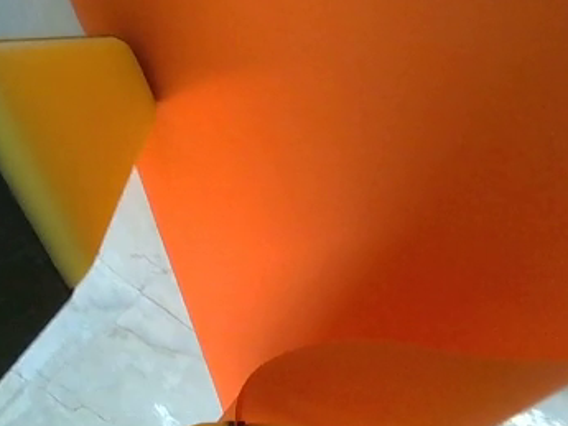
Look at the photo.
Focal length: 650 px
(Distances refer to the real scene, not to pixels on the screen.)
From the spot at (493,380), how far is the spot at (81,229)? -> 6.4cm
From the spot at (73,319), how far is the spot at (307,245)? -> 10.0cm
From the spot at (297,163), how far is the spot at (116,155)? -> 2.8cm
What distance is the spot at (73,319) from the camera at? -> 18.1cm
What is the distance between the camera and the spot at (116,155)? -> 9.8cm
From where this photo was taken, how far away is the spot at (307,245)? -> 10.8cm
